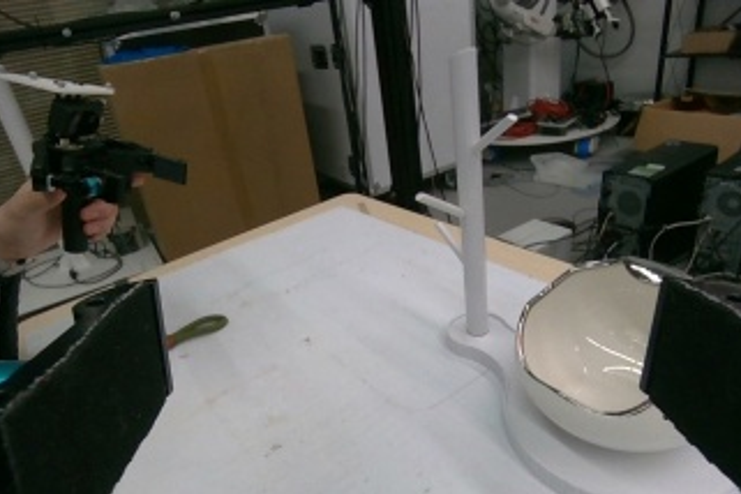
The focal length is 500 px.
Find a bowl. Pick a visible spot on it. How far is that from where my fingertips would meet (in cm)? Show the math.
Where the fingertips would meet: pixel (389, 305), depth ≈ 11.2 cm
Bowl: pixel (589, 356), depth ≈ 36.9 cm
Forward = object depth - fingertip depth = 36.9 - 11.2 = 25.7 cm
Right of the fingertips ≈ 16.8 cm
Down from the fingertips ≈ 5.3 cm
Total distance = √(forward² + right² + down²) = √(25.7² + 16.8² + 5.3²) = 31.2 cm
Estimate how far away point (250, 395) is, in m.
0.466
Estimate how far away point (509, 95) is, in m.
3.327
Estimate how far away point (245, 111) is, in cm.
201.4
